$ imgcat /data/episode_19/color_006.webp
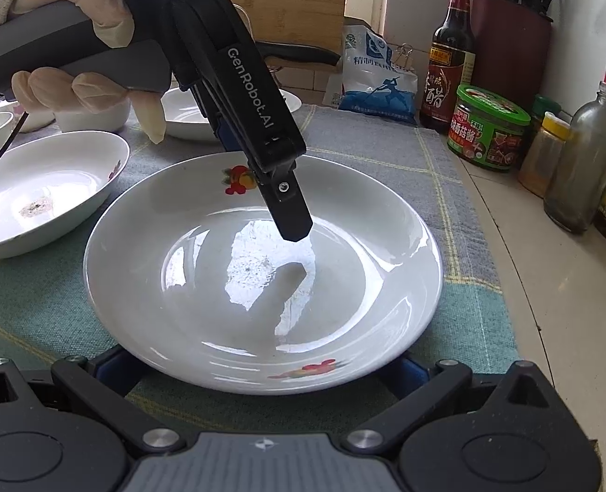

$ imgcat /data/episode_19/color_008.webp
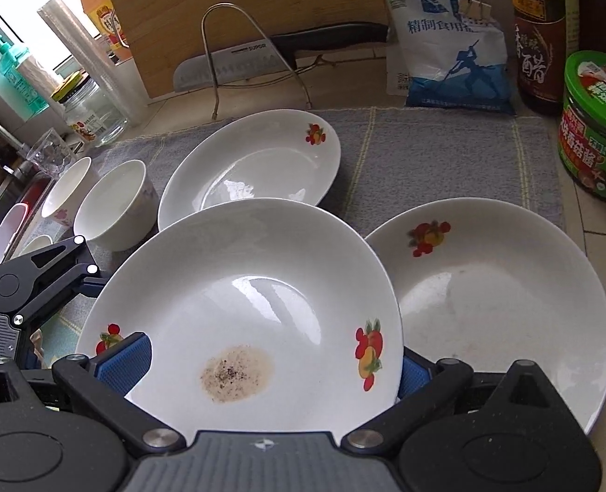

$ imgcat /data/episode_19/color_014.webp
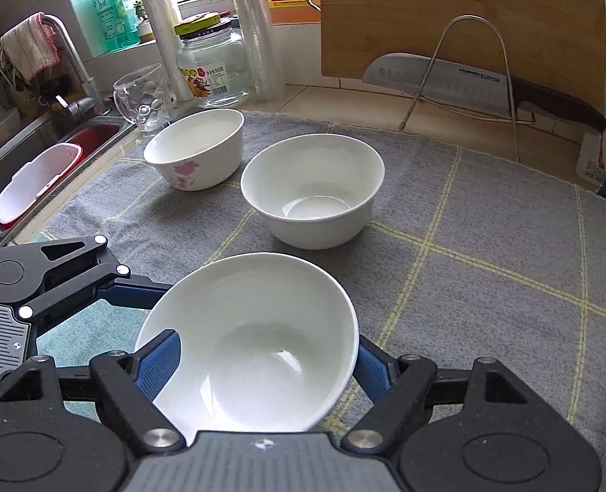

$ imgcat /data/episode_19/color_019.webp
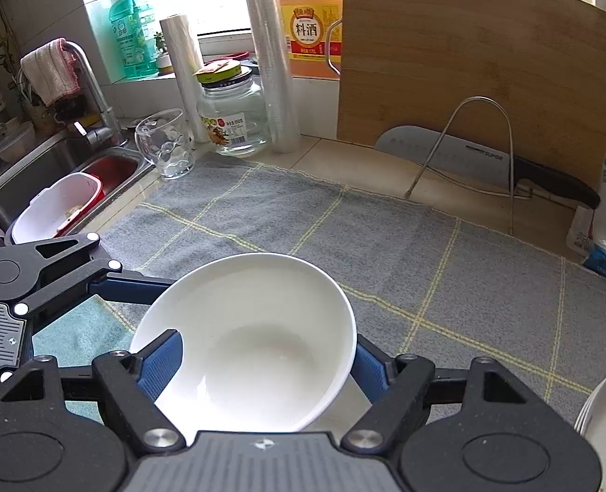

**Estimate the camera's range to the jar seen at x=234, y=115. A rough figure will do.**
49 cm

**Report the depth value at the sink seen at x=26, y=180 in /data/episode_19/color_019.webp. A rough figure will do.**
79 cm

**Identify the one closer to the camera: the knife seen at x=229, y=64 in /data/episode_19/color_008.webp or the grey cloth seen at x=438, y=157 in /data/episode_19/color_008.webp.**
the grey cloth

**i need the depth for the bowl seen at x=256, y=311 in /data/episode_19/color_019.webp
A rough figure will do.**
17 cm

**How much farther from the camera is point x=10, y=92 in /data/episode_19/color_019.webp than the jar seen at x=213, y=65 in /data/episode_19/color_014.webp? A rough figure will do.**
50 cm

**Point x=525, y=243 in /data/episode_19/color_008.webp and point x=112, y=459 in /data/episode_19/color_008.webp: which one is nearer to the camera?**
point x=112, y=459 in /data/episode_19/color_008.webp

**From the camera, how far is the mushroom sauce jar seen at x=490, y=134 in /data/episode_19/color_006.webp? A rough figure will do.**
35 cm

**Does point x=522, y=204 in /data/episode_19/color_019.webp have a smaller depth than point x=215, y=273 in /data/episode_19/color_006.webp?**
nope

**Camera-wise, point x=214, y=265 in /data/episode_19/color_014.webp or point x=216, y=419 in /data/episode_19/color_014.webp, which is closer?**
point x=216, y=419 in /data/episode_19/color_014.webp

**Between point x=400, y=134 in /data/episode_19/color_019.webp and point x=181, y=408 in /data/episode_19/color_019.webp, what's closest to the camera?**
point x=181, y=408 in /data/episode_19/color_019.webp

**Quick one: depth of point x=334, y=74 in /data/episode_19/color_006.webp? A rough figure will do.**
49 cm

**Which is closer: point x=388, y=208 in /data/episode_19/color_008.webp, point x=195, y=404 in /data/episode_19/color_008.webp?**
point x=195, y=404 in /data/episode_19/color_008.webp

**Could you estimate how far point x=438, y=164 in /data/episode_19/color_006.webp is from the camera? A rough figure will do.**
35 cm

